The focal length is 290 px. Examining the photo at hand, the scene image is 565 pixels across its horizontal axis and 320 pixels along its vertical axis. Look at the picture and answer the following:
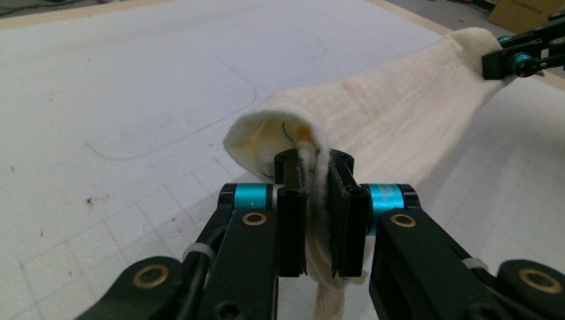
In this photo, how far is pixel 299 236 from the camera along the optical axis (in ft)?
0.26

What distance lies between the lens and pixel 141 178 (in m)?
0.19

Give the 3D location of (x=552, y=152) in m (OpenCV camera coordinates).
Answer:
(0.259, -0.007, 0.276)

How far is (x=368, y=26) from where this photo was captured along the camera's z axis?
420mm

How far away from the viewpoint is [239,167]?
0.21 meters

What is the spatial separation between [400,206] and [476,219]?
6.72 inches

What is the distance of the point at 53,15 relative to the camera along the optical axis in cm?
31.9

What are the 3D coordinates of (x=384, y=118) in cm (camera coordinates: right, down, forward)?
(6.1, -2.5, 17.4)

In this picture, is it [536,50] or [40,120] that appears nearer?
[40,120]

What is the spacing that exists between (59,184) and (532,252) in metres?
0.32

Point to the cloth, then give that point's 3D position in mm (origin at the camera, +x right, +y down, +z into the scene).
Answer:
(392, 112), at (68, -29, 179)

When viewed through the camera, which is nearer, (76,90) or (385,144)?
(385,144)

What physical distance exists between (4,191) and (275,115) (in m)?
0.17

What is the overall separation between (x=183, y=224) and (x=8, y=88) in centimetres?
19.4

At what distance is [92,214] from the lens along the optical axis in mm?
171

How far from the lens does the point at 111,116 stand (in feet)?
0.74

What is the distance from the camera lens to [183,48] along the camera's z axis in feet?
1.01

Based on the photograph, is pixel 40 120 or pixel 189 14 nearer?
pixel 40 120
